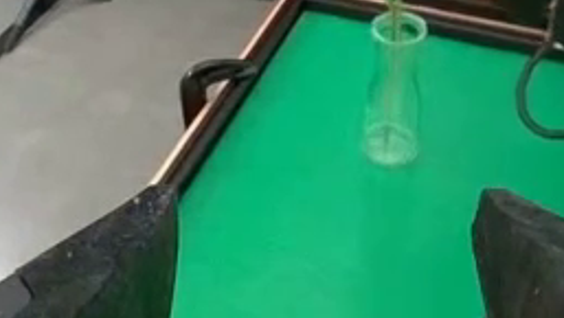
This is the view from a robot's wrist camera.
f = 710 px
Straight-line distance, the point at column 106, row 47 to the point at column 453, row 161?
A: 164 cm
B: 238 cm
A
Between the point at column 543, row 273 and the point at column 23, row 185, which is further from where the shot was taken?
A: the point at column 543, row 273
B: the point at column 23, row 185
B
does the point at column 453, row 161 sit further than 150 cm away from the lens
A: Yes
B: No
B
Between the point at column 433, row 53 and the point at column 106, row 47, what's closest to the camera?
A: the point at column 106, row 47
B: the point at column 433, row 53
B
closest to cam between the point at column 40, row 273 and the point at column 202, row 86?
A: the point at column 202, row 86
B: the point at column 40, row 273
B
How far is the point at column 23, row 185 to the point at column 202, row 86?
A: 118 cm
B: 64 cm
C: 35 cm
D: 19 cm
A
